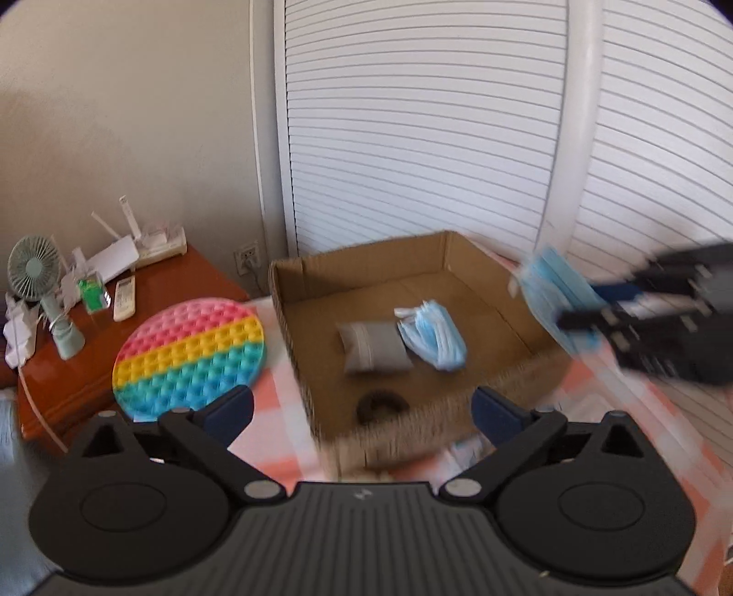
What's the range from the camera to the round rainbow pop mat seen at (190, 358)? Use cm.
~34.5 cm
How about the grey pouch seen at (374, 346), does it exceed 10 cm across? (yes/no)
no
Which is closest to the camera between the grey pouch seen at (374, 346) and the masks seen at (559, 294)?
the masks
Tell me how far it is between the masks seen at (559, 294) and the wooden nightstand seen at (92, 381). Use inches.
~23.1 in
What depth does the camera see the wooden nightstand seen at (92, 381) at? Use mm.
~387 mm
